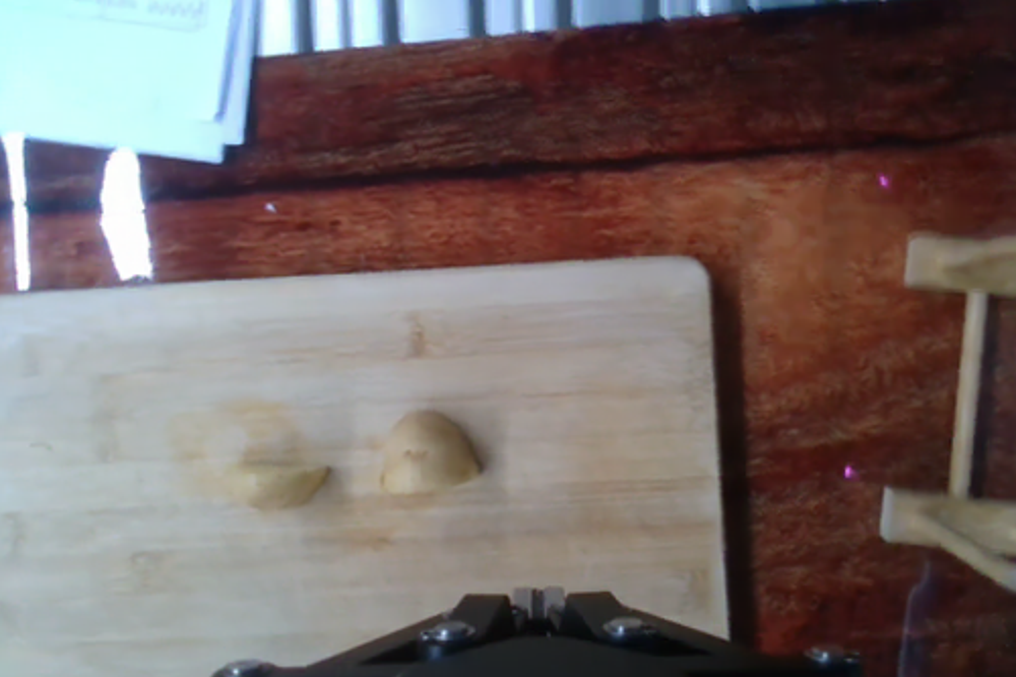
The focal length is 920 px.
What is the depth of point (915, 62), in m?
0.414
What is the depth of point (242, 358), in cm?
40.8
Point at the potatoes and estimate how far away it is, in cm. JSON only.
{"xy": [427, 452], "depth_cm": 38.3}
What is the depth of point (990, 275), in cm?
40.1
